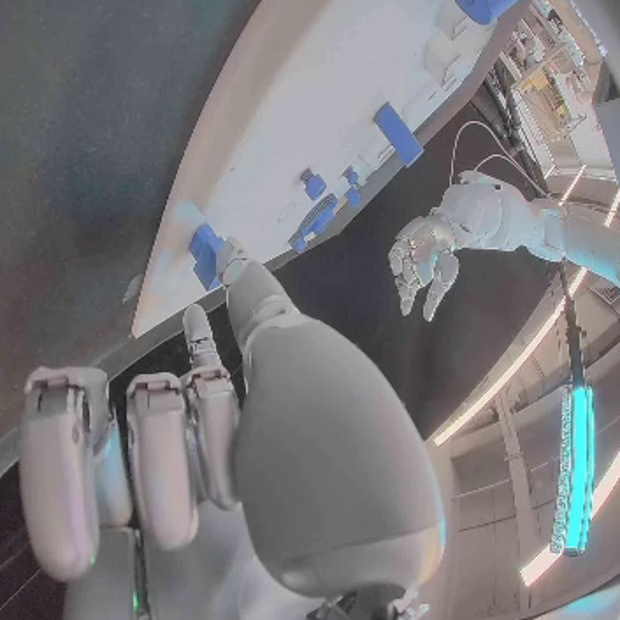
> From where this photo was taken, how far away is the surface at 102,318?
Around 10.7 cm.
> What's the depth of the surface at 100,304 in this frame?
Around 9.8 cm.
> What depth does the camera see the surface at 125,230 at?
Around 8.3 cm.
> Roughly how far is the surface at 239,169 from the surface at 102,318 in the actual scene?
Around 10.9 cm.
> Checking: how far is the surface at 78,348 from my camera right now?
Around 9.8 cm.
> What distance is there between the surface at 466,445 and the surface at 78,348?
Around 348.4 cm.
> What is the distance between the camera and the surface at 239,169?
Around 9.1 cm.
